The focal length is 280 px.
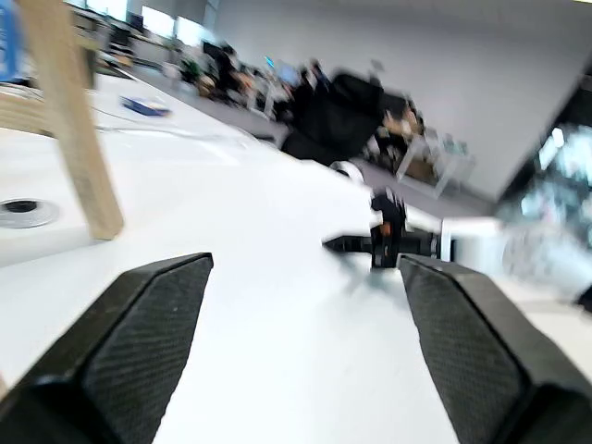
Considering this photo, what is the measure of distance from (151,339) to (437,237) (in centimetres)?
31.3

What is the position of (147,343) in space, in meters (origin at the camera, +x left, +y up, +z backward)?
(0.034, -0.023, -0.062)

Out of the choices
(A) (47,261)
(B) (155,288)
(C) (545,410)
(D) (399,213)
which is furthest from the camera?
(D) (399,213)

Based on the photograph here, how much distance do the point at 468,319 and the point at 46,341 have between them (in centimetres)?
23.4

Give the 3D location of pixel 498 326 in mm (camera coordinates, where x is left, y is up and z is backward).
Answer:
(-39, -17, -56)

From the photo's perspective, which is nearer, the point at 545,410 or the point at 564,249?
the point at 545,410

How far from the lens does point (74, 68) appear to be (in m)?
0.193

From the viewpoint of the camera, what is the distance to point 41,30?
170 mm

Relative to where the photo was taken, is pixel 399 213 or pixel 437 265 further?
pixel 399 213

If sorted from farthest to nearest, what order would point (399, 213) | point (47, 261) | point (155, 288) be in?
point (399, 213), point (47, 261), point (155, 288)

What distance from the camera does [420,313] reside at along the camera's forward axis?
0.277 feet

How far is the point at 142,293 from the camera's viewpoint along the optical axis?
2.45 inches

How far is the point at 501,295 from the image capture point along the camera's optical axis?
6.3cm

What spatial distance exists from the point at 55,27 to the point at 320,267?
303mm

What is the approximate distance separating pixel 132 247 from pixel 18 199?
138mm

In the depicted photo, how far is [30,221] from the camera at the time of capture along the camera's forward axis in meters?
0.268

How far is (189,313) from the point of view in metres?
0.083

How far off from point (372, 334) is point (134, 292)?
249 mm

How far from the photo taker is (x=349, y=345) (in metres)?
0.252

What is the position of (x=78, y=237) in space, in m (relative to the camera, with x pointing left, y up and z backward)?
(0.217, 0.004, -0.273)

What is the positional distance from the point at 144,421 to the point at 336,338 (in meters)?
0.211

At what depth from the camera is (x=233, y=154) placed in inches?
25.96
